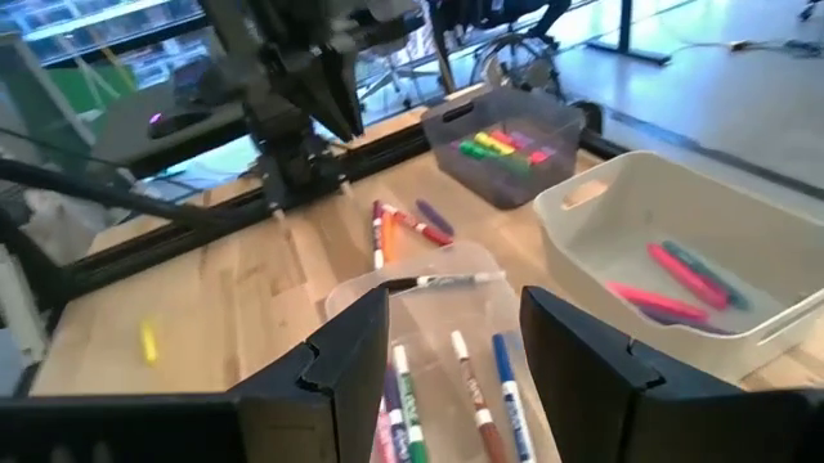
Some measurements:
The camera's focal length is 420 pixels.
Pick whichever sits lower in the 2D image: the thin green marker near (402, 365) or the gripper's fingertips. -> The thin green marker near (402, 365)
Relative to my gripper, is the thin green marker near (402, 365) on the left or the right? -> left
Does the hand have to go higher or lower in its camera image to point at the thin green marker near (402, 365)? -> down
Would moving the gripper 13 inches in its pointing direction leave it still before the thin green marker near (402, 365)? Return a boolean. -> False
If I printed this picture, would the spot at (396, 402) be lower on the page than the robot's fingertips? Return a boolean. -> True
